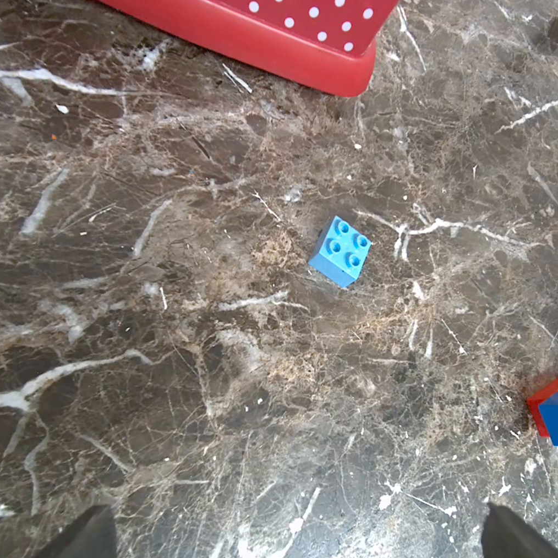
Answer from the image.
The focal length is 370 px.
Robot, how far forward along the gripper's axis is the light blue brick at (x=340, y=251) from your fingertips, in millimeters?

Looking down the gripper's axis, the fingertips are behind the light blue brick at (x=340, y=251) by 178 millimeters.

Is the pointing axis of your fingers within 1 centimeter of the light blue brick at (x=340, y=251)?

No

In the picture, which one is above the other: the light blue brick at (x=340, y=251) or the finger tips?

The light blue brick at (x=340, y=251) appears above the finger tips in the picture.

